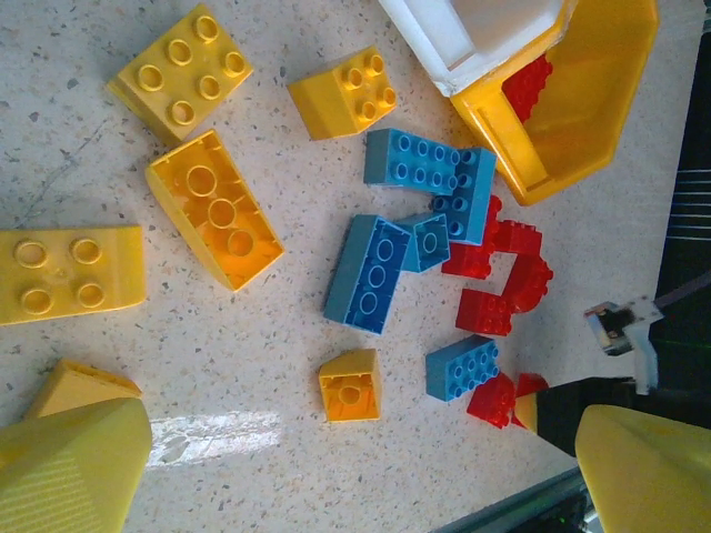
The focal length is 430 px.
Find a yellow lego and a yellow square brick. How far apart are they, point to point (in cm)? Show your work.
Yellow lego: at (189, 71), depth ≈ 17.1 cm
Yellow square brick: at (349, 380), depth ≈ 25.1 cm
Offset across the image ≈ 15.7 cm
Depth offset = 25.1 − 17.1 = 8.0 cm
Straight-line distance = √(offset across the image² + depth offset²) = √(15.7² + 8.0²) = 17.6 cm
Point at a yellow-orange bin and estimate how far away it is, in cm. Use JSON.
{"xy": [569, 139], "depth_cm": 33.1}
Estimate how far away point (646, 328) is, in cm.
34.4
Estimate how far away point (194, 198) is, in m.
0.18
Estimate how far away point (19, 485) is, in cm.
6.0
